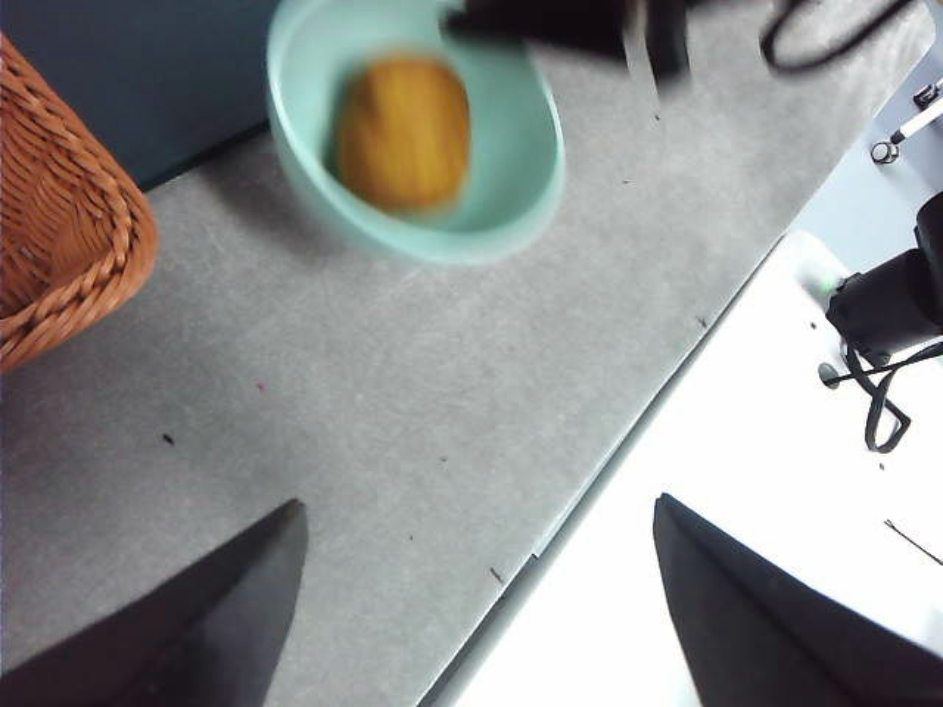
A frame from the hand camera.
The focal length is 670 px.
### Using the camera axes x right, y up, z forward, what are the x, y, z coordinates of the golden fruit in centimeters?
(-3.5, 9.9, 29.7)

